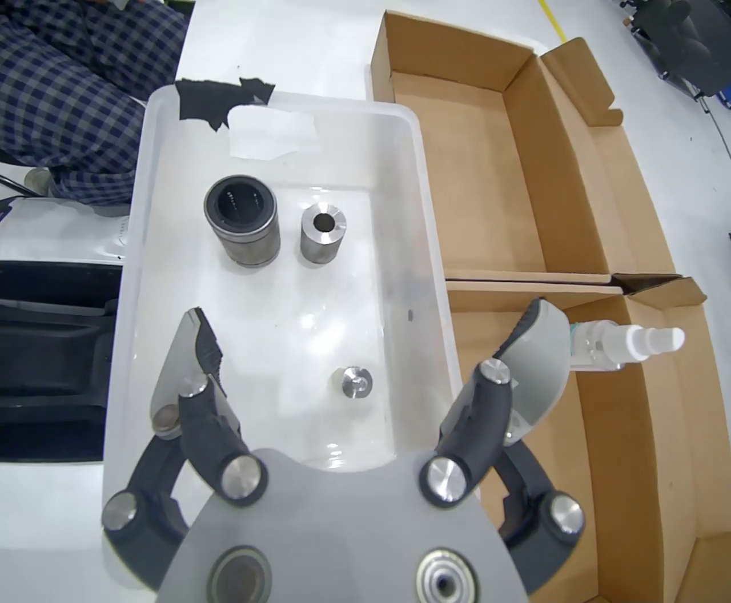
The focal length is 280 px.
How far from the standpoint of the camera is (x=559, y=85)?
36.4 cm

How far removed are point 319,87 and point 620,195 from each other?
49.2 cm

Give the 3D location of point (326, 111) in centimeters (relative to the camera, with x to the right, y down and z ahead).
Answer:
(-2.0, -14.0, 20.7)

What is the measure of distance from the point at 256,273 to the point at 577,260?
0.341m

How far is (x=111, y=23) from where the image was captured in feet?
1.229

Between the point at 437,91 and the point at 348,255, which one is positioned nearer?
the point at 348,255

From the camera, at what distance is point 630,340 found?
0.579 ft

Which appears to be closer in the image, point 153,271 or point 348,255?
point 153,271

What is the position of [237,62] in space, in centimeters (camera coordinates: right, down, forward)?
(-14.0, -28.2, 32.0)

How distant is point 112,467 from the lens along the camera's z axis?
12.0cm

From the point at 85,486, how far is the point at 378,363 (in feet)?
1.584

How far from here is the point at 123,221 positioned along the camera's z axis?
47.4 cm

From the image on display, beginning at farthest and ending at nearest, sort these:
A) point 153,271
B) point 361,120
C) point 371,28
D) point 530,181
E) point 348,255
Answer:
point 371,28 > point 530,181 > point 348,255 > point 361,120 > point 153,271

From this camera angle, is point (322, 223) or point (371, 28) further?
point (371, 28)

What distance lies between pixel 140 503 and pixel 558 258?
15.44 inches

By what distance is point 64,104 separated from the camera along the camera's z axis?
1.090 ft

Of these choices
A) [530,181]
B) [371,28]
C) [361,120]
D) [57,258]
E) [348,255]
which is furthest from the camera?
[57,258]

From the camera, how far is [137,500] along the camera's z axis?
66mm

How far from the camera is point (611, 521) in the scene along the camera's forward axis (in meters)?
0.242

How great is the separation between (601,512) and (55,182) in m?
0.868

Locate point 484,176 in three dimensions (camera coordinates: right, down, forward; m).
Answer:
(0.169, -0.148, 0.339)

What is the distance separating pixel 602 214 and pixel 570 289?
0.126 m

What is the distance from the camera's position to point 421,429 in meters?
0.206
